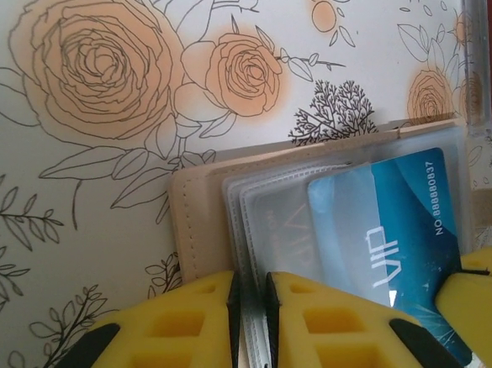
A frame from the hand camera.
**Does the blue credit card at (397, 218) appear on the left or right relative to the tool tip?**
For the blue credit card at (397, 218), it's right.

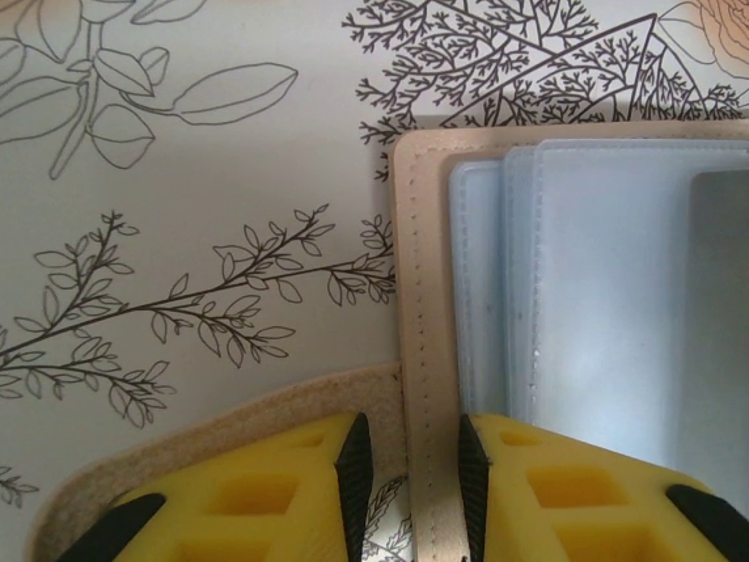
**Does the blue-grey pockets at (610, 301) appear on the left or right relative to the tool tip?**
For the blue-grey pockets at (610, 301), it's right.

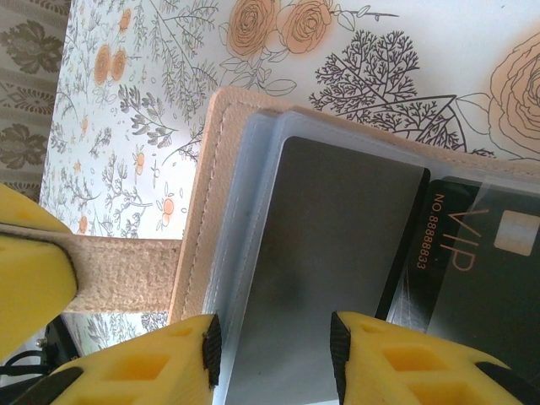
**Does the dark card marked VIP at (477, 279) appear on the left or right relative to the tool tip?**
For the dark card marked VIP at (477, 279), it's right.

